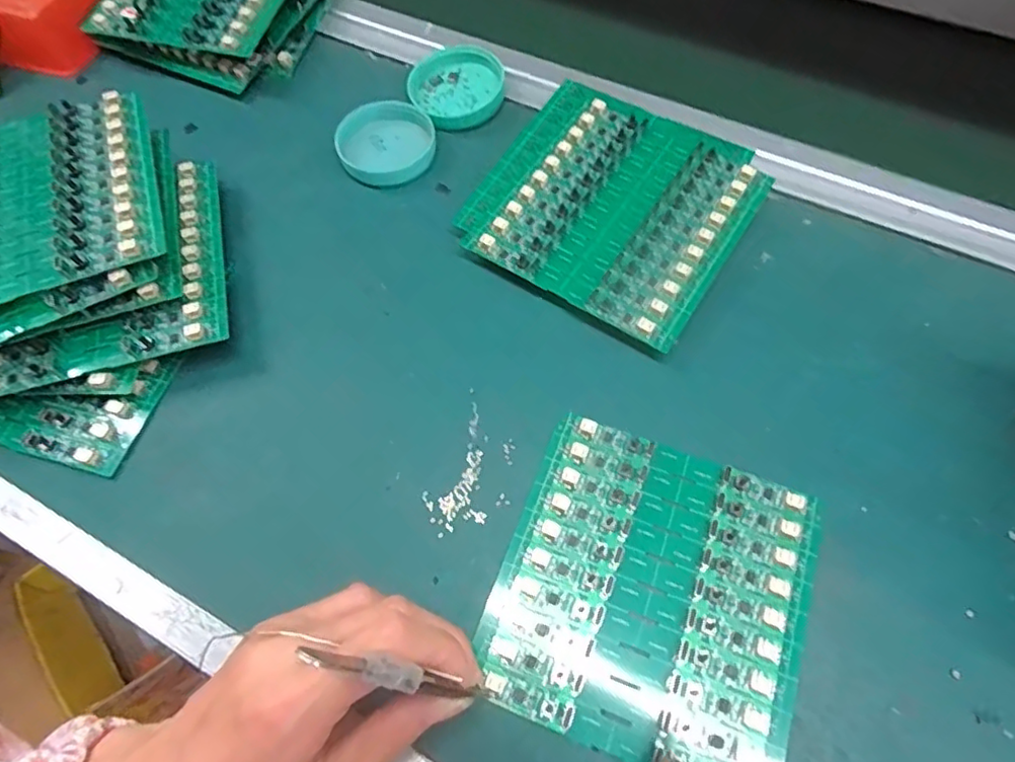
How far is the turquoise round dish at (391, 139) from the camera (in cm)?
40.0
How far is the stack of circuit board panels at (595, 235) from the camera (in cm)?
36.7
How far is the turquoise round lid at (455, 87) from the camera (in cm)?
42.1
